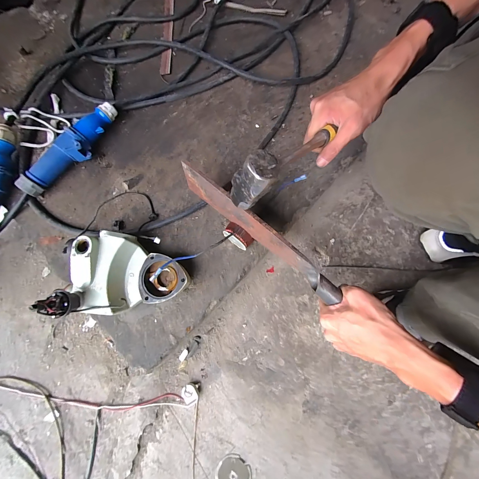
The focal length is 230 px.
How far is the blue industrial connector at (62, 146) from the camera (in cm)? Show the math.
Edges: (27, 194), (114, 107)
True size ≈ 25.5 cm
Apparent size = √((114 - 27)² + (194 - 107)²) = 123 px
Depth = focal length · true size / apparent size = 230 · 25.5 / 123 = 47.7 cm
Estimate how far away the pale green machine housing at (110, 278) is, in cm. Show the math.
Edges: (35, 302), (175, 296)
True size ≈ 23.2 cm
Apparent size = √((175 - 35)² + (302 - 296)²) = 140 px
Depth = focal length · true size / apparent size = 230 · 23.2 / 140 = 38.1 cm
